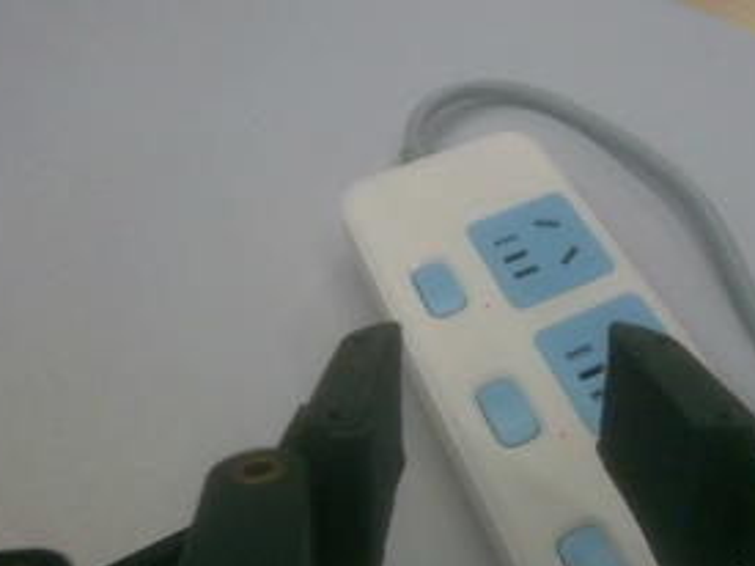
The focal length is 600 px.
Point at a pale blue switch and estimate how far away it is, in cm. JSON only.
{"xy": [503, 405], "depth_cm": 15.3}
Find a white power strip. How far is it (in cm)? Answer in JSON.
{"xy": [503, 278], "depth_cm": 17.3}
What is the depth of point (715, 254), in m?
0.208
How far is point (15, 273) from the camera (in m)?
0.213
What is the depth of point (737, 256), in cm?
20.2
